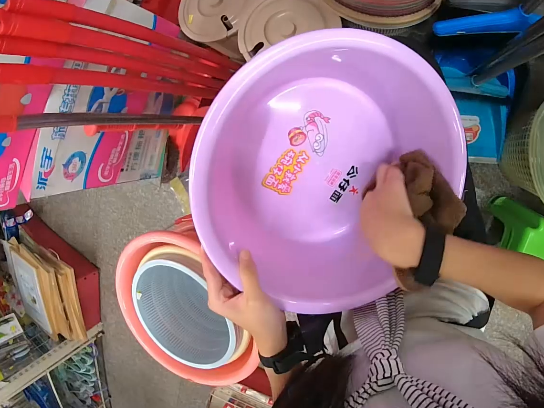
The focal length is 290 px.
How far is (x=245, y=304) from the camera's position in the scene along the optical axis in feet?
0.98

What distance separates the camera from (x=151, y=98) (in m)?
0.74

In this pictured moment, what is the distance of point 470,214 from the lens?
1.318ft

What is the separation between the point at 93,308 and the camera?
1169 millimetres

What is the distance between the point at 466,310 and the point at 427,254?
7.59 inches

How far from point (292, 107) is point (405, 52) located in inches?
6.52

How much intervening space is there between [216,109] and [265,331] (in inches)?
9.36

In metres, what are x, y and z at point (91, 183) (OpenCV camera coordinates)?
(-0.471, -0.048, 0.653)

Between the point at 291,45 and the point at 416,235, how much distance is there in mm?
218

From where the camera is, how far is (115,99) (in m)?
0.56

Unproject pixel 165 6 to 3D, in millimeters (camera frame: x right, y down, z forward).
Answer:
(-364, -640, 755)

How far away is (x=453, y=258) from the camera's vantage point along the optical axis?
0.816 ft

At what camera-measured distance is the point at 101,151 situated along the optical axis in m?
0.62

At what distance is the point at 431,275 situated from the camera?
0.26 meters

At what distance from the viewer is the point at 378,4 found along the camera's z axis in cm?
39.3

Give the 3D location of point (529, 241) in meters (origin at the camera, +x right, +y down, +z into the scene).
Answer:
(0.552, 0.090, 0.445)

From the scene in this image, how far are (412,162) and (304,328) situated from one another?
254mm

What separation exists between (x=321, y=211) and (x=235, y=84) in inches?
9.48
